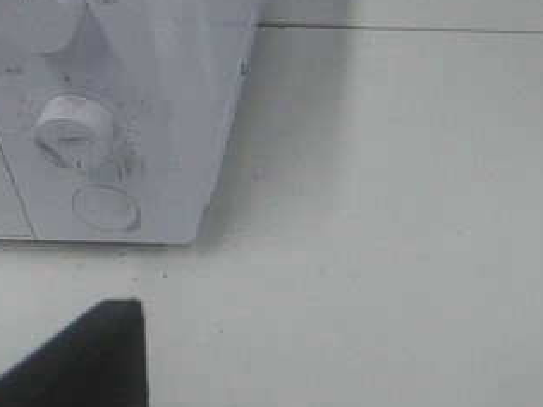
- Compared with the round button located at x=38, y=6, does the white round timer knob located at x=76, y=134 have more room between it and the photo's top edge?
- yes
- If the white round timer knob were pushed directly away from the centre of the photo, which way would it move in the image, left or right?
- left
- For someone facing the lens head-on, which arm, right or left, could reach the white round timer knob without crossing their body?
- right
